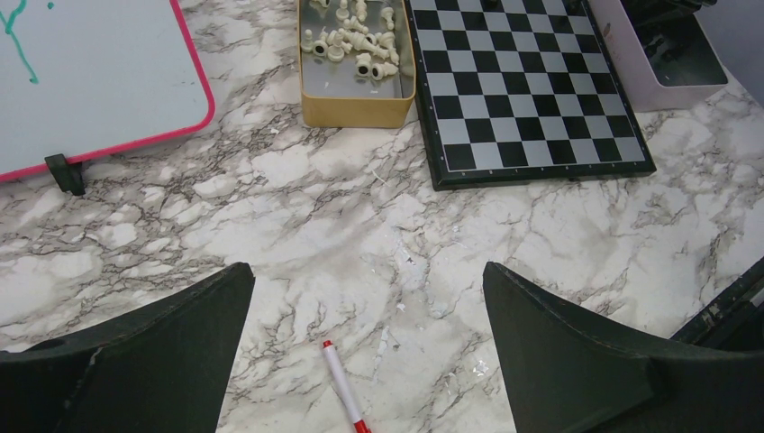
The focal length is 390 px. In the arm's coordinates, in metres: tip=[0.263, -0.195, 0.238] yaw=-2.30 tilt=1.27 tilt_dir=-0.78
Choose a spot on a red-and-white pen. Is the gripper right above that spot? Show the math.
Red-and-white pen: at (332, 358)
Spot straight below the gripper: (332, 335)
Offset right in the picture ≈ 0.002 m
Offset up in the picture ≈ -0.020 m
Picture right, in the arm's axes = (cos(yaw), sin(yaw)) = (cos(-2.30), sin(-2.30)) = (-0.666, -0.746)
Picture up, in the arm's axes = (-sin(yaw), cos(yaw)) = (0.746, -0.666)
Move = offset right × picture right + offset up × picture up = 0.002 × (-0.666, -0.746) + (-0.020) × (0.746, -0.666) = (-0.016, 0.012) m
Goal = tip + move = (0.263, -0.195) + (-0.016, 0.012) = (0.247, -0.183) m
Length of the move = √((-0.016)² + 0.012²) = 0.02000 m
Lined up (within 0.02 m)? 0.02000 ≥ 0.02, so no
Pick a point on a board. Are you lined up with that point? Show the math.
Board: at (526, 115)
Spot straight below the gripper: (332, 335)
Offset right in the picture ≈ 0.214 m
Offset up in the picture ≈ 0.250 m
Picture right, in the arm's axes = (cos(yaw), sin(yaw)) = (cos(-2.30), sin(-2.30)) = (-0.666, -0.746)
Picture up, in the arm's axes = (-sin(yaw), cos(yaw)) = (0.746, -0.666)
Move = offset right × picture right + offset up × picture up = 0.214 × (-0.666, -0.746) + 0.250 × (0.746, -0.666) = (0.044, -0.326) m
Goal = tip + move = (0.263, -0.195) + (0.044, -0.326) = (0.307, -0.521) m
Length of the move = √(0.044² + (-0.326)²) = 0.329 m
Lined up (within 0.02 m)? 0.329 ≥ 0.02, so no
